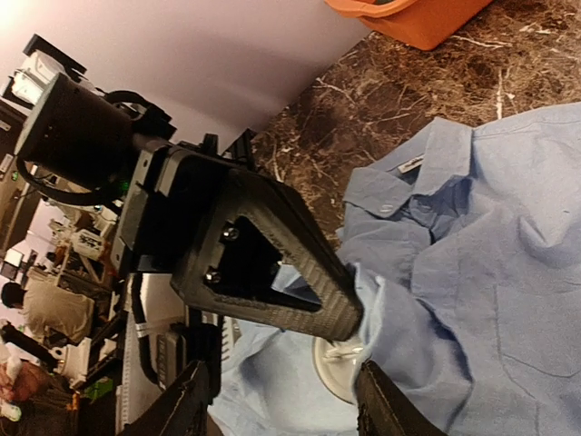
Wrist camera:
Question: The point at (326, 362) — depth?
Answer: 0.115 m

Question: The point at (56, 356) — depth?
Answer: 0.734 m

Question: The point at (171, 51) — depth?
Answer: 0.519 m

Question: The point at (87, 262) — depth?
Answer: 3.055 m

Question: The point at (481, 47) — depth?
Answer: 0.303 m

